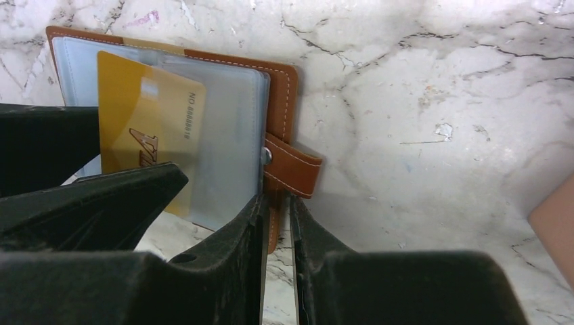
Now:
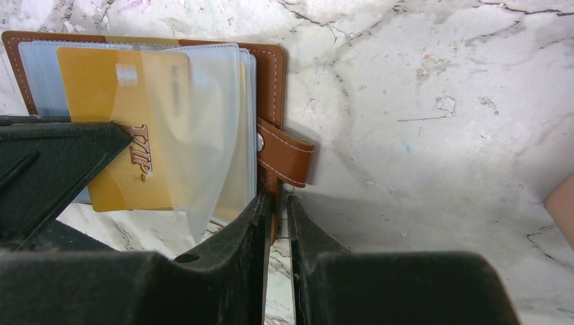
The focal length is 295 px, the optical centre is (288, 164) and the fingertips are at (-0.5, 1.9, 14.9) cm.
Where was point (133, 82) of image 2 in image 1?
[154, 96]
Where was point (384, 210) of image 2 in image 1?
[385, 223]
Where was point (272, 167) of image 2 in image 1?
[279, 179]
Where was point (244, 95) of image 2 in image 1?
[254, 112]
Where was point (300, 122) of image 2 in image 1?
[308, 140]
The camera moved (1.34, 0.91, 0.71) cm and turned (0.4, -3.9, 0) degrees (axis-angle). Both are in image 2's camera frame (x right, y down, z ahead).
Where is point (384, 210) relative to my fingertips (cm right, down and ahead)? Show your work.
Match in image 1: (385, 223)
Lens distortion: small
With the camera's turn undone = (385, 223) rotated by (-0.4, 3.9, 0) degrees = (408, 227)
Shift in x = 408 - 384 = 24 px
Pixels from centre = 408 - 288 = 120 px
Depth = (focal length * move right - pixels from centre * move ahead) / shift = (295 * 1.34 - 120 * 0.71) / 24 = (395.3 - 85.2) / 24 = 310.1 / 24 = 12.9 cm
Right of the camera = (x - centre x) * depth / focal length = (384 - 288) * 12.9 / 295 = 4.2 cm
Down from the camera = (y - centre y) * depth / focal length = (210 - 164) * 12.9 / 295 = 2.0 cm
From the fingertips = (right, down, depth) - fingertips = (4.2, 2.0, 12.9) - (-0.5, 1.9, 14.9) = (4.7, 0.1, -2.0) cm
If I closed now, would that point be between the fingertips? maybe
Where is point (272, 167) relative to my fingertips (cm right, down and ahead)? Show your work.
Match in image 1: (279, 179)
Lens distortion: small
With the camera's turn undone = (279, 179) rotated by (-0.4, 3.9, 0) degrees = (299, 181)
Shift in x = 299 - 272 = 27 px
Pixels from centre = 299 - 288 = 11 px
Depth = (focal length * move right - pixels from centre * move ahead) / shift = (295 * 1.34 - 11 * 0.71) / 27 = (395.3 - 7.81) / 27 = 387.49 / 27 = 14.4 cm
Right of the camera = (x - centre x) * depth / focal length = (272 - 288) * 14.4 / 295 = -0.8 cm
Down from the camera = (y - centre y) * depth / focal length = (167 - 164) * 14.4 / 295 = 0.1 cm
From the fingertips = (right, down, depth) - fingertips = (-0.8, 0.1, 14.4) - (-0.5, 1.9, 14.9) = (-0.3, -1.8, -0.5) cm
If I closed now, would that point be between the fingertips? maybe
